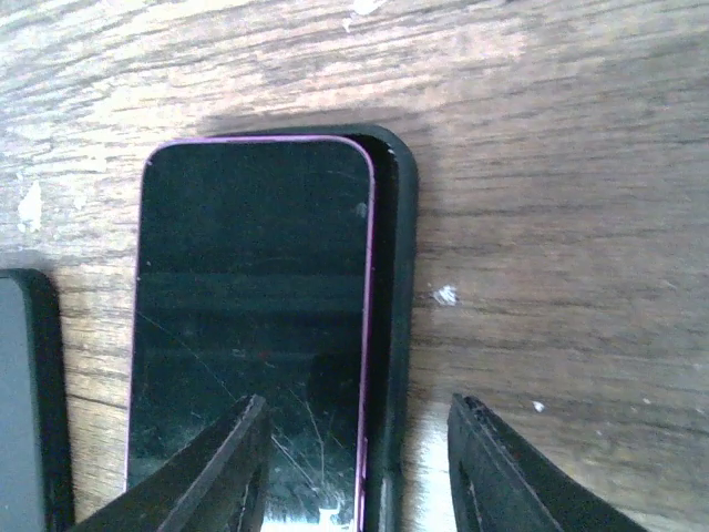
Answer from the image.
[request] Is the spot at pixel column 198, row 416 less than 6 cm from the camera?
[reply] no
[request] Is the spot at pixel column 470, row 298 less than 7 cm from the camera?
[reply] no
[request] Is the spot at pixel column 288, row 470 less than 20 cm from the camera?
[reply] yes
